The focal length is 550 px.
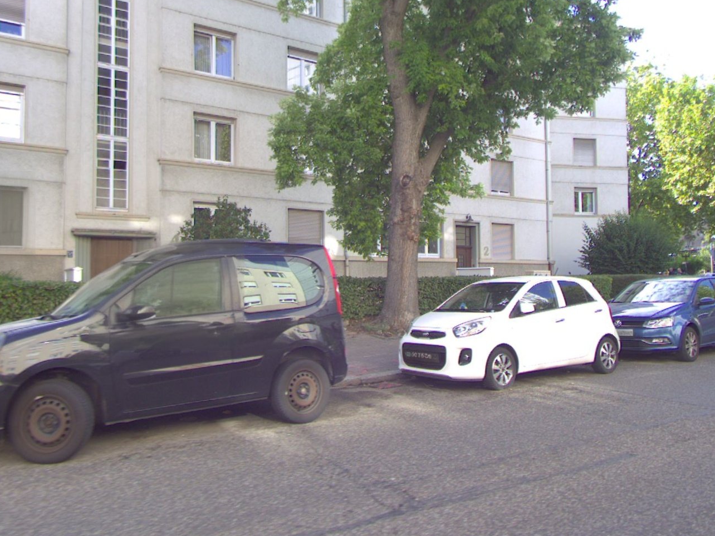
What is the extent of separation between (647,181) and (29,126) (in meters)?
55.3

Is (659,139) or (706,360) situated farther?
(659,139)

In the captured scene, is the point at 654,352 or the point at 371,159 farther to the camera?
the point at 371,159

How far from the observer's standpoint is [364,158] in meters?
14.5

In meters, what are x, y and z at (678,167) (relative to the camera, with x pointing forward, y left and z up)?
(44.17, -24.23, 7.40)

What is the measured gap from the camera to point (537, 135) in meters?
29.2

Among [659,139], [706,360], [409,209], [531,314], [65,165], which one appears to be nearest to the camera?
[531,314]

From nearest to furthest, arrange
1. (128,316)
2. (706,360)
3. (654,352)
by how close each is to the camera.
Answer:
(128,316) < (706,360) < (654,352)

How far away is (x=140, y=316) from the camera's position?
4591mm

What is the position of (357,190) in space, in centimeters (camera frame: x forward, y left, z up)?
(1501, 3, 205)

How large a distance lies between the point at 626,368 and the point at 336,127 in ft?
24.5

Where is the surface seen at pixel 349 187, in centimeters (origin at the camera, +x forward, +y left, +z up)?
(1419, 22, 200)

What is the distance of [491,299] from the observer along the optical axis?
9464 mm

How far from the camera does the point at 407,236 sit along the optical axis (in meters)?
12.7

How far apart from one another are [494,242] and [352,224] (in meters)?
14.4

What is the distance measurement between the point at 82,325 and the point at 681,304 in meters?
9.78

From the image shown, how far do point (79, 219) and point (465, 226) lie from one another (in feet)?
57.0

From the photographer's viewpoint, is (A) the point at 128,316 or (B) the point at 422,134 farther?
(B) the point at 422,134

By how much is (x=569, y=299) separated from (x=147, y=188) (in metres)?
13.8

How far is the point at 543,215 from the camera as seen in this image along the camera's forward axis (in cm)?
2940

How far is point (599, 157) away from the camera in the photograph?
121 ft

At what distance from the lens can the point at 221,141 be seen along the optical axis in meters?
19.4

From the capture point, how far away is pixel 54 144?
1564 centimetres
